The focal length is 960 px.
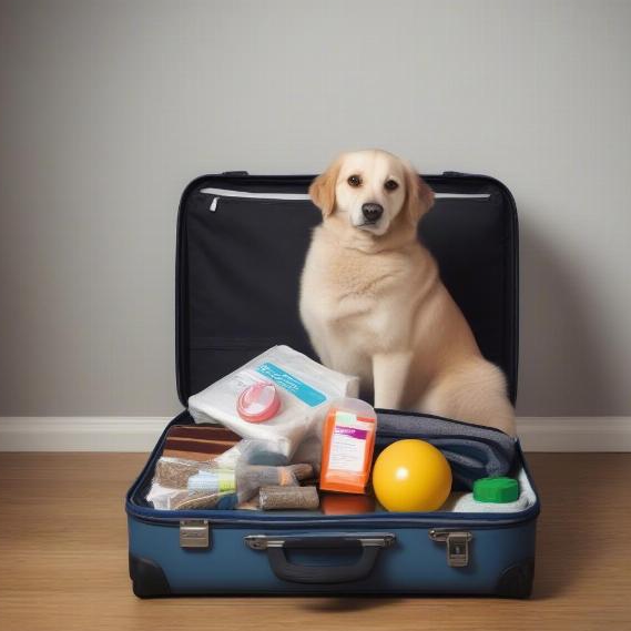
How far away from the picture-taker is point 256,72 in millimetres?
1879

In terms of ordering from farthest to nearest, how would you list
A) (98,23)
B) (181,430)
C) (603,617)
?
(98,23)
(181,430)
(603,617)

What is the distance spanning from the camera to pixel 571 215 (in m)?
1.92

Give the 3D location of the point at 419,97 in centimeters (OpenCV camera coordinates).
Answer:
(20, -43, 188)

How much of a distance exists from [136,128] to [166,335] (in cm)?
42

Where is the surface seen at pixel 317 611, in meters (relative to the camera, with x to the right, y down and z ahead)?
(0.00, 0.39, 1.28)

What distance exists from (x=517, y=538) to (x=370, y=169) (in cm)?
63

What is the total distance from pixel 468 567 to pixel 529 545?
9 centimetres

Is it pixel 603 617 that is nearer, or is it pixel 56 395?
pixel 603 617

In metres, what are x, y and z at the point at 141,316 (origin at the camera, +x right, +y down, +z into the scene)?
(-0.36, 0.00, 1.97)

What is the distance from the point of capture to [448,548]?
1260mm

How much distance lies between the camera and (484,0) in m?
1.85

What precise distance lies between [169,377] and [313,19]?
77cm

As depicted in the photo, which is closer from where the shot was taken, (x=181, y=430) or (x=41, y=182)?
(x=181, y=430)

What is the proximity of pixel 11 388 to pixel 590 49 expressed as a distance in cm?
135

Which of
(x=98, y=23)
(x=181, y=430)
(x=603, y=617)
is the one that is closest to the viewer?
(x=603, y=617)

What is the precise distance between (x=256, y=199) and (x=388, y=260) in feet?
0.95

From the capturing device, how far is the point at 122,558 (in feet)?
4.80

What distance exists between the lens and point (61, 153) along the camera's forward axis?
1917 millimetres

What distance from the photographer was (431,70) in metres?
1.87

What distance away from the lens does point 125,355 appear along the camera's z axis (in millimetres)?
1985

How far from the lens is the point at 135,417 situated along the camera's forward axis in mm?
2007

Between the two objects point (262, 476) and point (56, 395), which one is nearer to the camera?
point (262, 476)
